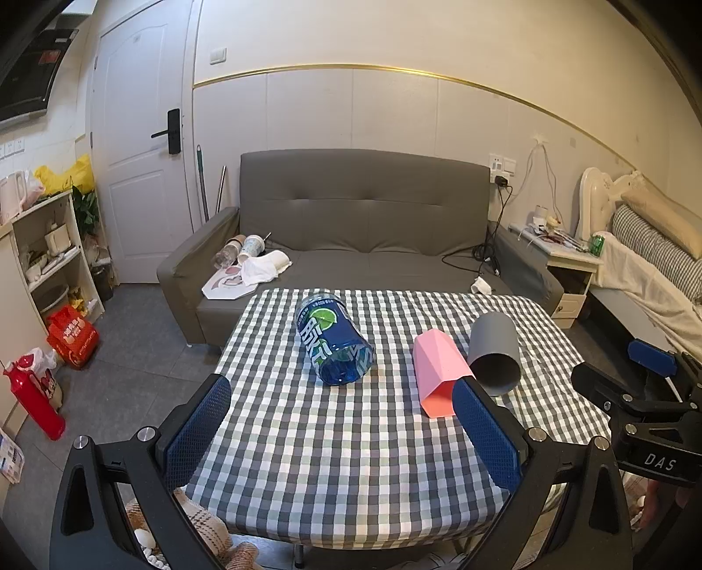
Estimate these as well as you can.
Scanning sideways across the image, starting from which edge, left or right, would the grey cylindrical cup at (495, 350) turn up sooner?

Right.

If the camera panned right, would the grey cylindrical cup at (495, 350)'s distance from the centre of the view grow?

No.

